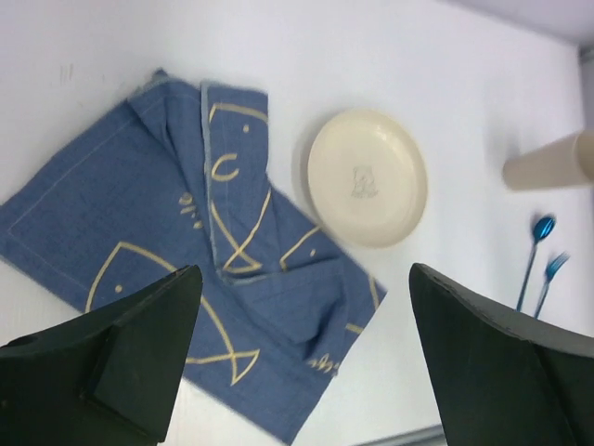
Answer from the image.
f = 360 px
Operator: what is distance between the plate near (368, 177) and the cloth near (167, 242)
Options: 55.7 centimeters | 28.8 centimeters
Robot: 28.8 centimeters
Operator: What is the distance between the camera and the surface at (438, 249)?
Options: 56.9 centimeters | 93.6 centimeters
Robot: 56.9 centimeters
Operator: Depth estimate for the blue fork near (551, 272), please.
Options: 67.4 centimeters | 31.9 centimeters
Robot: 67.4 centimeters
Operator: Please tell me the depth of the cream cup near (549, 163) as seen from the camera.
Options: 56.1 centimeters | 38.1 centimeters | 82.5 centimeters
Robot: 56.1 centimeters
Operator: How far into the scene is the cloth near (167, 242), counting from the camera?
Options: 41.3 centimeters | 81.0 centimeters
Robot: 41.3 centimeters
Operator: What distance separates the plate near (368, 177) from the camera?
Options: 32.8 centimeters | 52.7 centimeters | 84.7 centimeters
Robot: 52.7 centimeters
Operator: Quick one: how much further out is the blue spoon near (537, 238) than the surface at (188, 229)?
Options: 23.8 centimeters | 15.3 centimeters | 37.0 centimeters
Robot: 23.8 centimeters
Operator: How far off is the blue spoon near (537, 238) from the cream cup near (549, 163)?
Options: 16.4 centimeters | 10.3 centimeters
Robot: 16.4 centimeters
